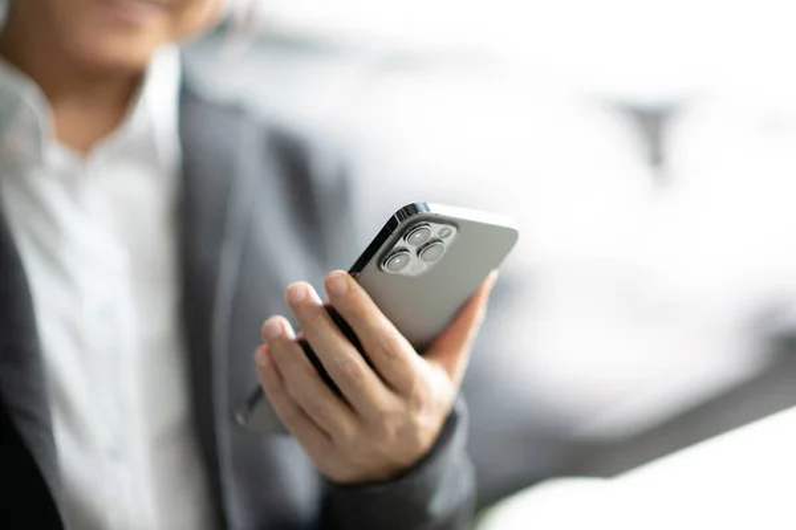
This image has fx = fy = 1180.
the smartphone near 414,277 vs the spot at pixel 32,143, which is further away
spot at pixel 32,143
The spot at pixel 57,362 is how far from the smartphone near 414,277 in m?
0.201
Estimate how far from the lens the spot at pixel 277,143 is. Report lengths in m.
0.685
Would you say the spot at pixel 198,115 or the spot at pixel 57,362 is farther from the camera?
spot at pixel 198,115
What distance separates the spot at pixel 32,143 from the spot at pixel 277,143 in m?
0.145
